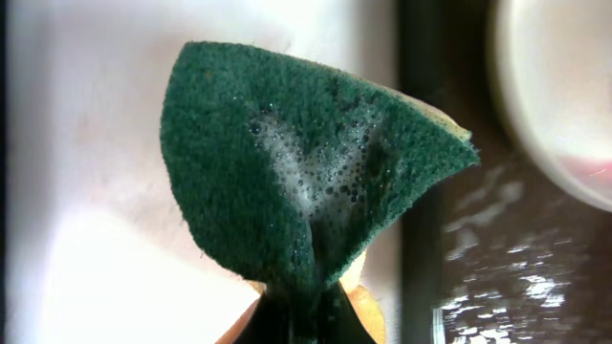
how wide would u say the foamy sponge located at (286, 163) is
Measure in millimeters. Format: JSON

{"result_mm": 68}

